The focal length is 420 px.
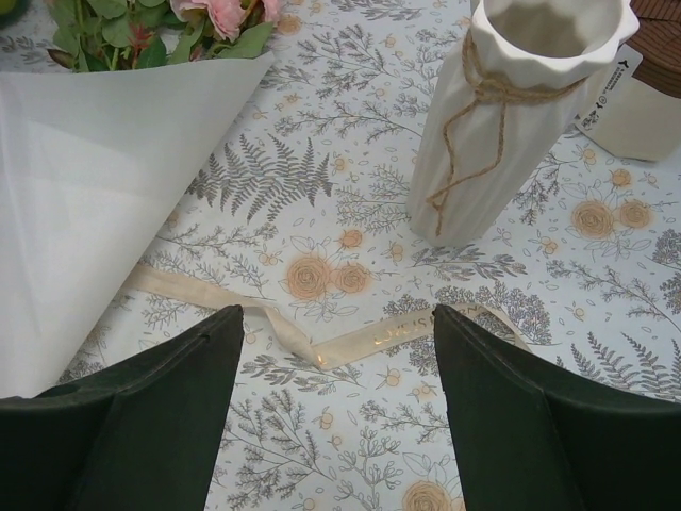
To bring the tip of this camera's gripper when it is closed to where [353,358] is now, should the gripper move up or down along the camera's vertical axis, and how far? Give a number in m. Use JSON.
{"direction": "down", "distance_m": 0.069}

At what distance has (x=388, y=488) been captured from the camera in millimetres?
347

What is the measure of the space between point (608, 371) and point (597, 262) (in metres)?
0.099

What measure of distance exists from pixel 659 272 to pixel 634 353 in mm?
83

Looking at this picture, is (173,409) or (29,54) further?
(29,54)

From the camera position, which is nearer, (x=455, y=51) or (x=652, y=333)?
(x=455, y=51)

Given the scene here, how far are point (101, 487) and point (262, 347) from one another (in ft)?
1.056

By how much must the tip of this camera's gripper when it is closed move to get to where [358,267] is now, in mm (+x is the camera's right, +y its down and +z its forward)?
(18, -12, 250)

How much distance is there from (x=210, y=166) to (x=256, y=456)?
0.285 metres

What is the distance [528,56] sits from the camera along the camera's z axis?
174mm

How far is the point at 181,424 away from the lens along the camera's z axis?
0.305 ft

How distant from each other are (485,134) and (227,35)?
1.068ft

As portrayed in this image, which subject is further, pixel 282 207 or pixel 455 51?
pixel 282 207

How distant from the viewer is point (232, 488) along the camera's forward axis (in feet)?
1.156

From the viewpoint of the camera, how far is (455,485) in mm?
345

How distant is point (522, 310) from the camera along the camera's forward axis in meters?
0.381

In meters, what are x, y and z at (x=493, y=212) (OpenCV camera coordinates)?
(0.119, -0.037, 0.325)

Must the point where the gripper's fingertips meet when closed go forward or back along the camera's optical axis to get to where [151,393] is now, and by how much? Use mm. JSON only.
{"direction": "back", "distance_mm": 71}

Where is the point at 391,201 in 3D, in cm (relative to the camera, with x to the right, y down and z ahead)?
(5.0, -5.8, 41.6)

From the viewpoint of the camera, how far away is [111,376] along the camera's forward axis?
0.083 meters

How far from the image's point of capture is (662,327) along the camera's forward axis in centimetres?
37.2

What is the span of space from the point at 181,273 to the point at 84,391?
13.80 inches

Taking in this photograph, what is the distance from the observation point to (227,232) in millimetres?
415

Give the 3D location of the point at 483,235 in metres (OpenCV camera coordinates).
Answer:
(0.137, -0.024, 0.402)

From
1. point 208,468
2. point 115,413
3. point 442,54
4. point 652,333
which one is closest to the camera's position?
point 115,413

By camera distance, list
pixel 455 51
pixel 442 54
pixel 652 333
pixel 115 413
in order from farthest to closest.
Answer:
pixel 442 54 > pixel 652 333 > pixel 455 51 > pixel 115 413

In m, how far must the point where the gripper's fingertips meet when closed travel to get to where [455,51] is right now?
0.158
